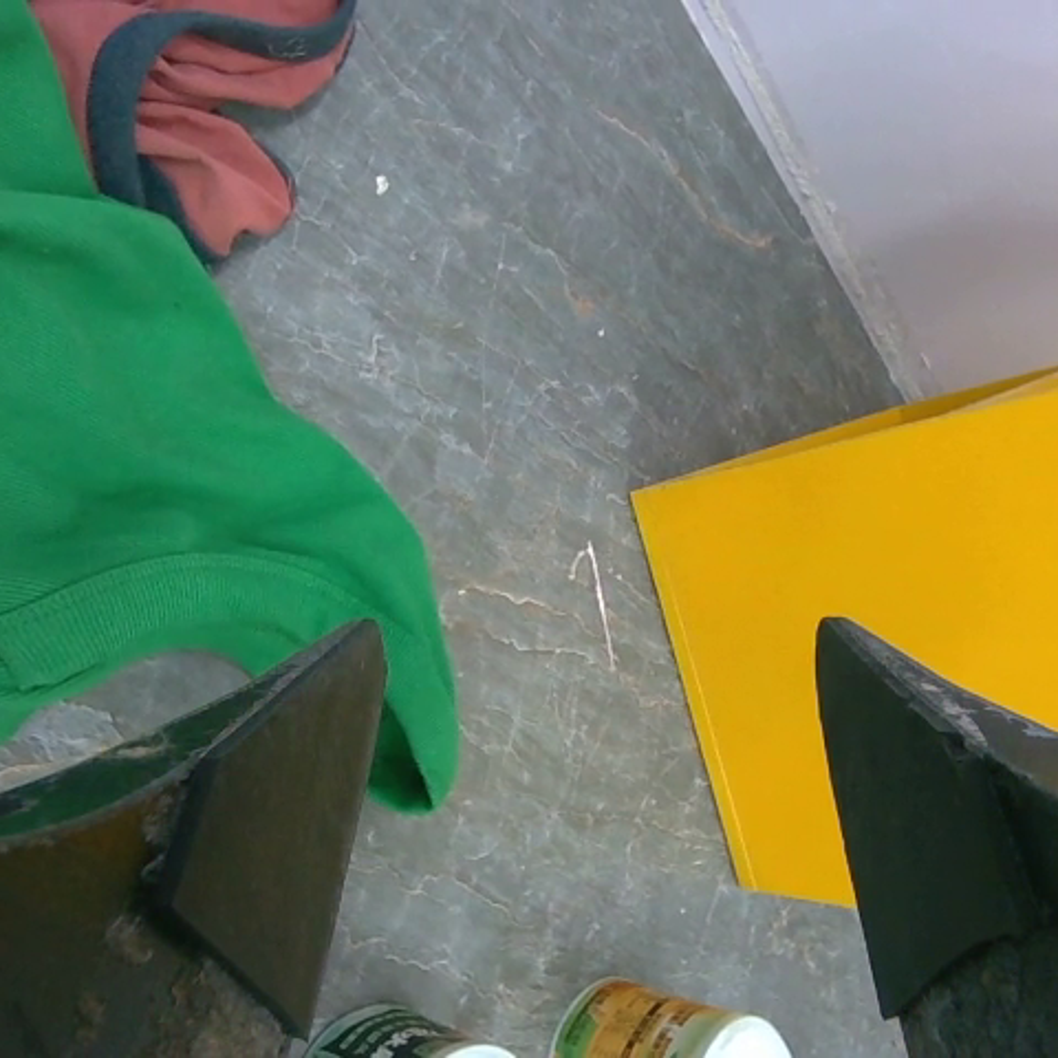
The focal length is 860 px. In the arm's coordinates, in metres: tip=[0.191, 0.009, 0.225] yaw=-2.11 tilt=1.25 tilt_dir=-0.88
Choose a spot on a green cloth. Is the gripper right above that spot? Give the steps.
Green cloth: at (113, 501)
Spot straight below the gripper: (160, 683)
Gap right in the image ≈ -0.032 m
Gap up in the image ≈ 0.054 m
Image right, in the arm's axes = (cos(yaw), sin(yaw)) = (cos(-2.11), sin(-2.11)) = (-0.513, -0.858)
Image up, in the arm's axes = (-sin(yaw), cos(yaw)) = (0.858, -0.513)
Move = gap right * image right + gap up * image up = -0.032 * (-0.513, -0.858) + 0.054 * (0.858, -0.513) = (0.063, 0.000) m
New position = tip + move = (0.191, 0.009) + (0.063, 0.000) = (0.254, 0.009) m
Length of the move = sqrt(0.063^2 + 0.000^2) = 0.063 m
Lined up (within 0.02 m)? 0.063 >= 0.02, so no
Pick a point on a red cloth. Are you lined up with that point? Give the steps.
Red cloth: at (230, 186)
Spot straight below the gripper: (160, 683)
Gap right in the image ≈ -0.007 m (as if seen from straight overhead; perspective puts the point's pixel right of the landing spot)
Gap up in the image ≈ 0.177 m
Image right, in the arm's axes = (cos(yaw), sin(yaw)) = (cos(-2.11), sin(-2.11)) = (-0.513, -0.858)
Image up, in the arm's axes = (-sin(yaw), cos(yaw)) = (0.858, -0.513)
Move = gap right * image right + gap up * image up = -0.007 * (-0.513, -0.858) + 0.177 * (0.858, -0.513) = (0.155, -0.085) m
New position = tip + move = (0.191, 0.009) + (0.155, -0.085) = (0.346, -0.076) m
Length of the move = sqrt(0.155^2 + (-0.085)^2) = 0.177 m
Lined up (within 0.02 m)? 0.177 >= 0.02, so no
